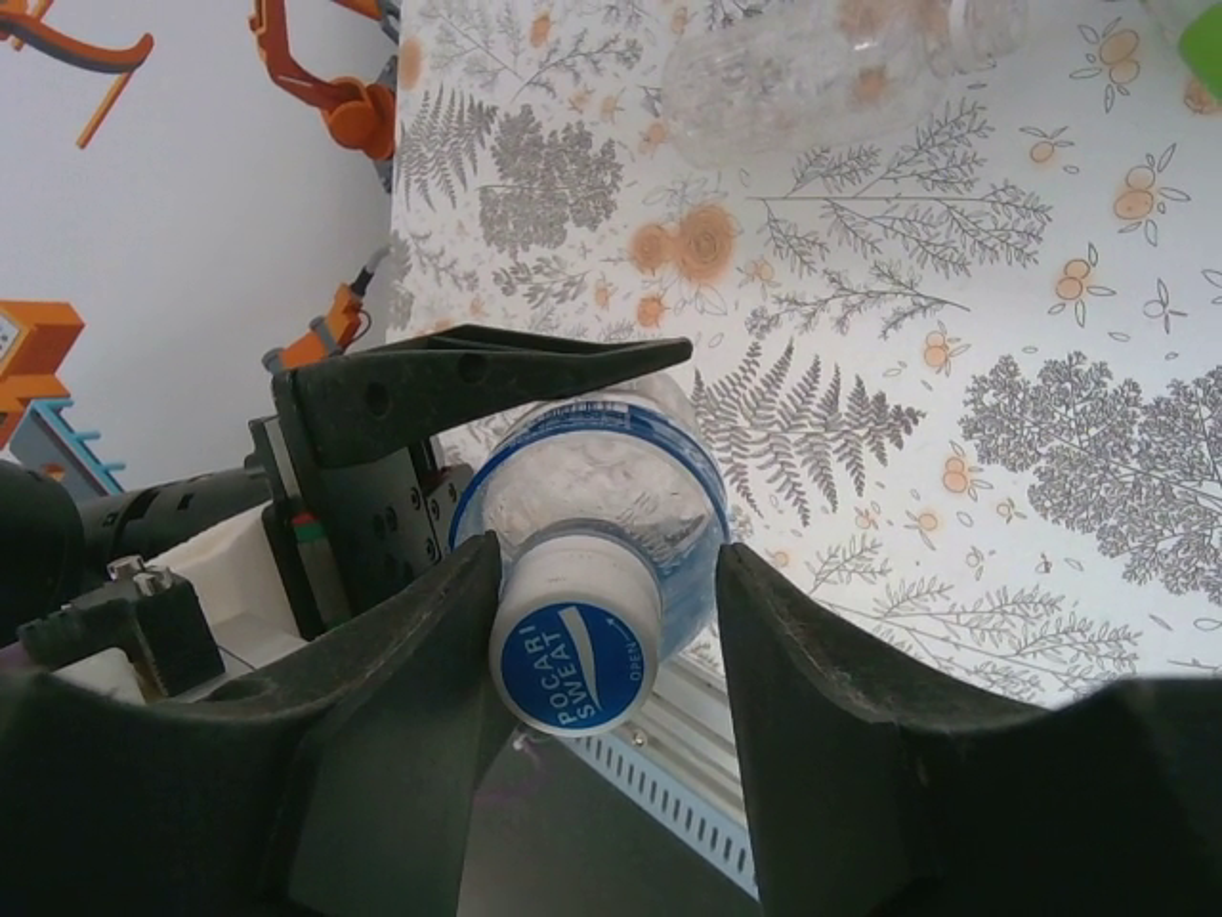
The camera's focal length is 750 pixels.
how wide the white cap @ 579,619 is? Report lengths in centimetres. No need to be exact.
3 cm

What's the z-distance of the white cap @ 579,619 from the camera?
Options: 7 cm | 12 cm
12 cm

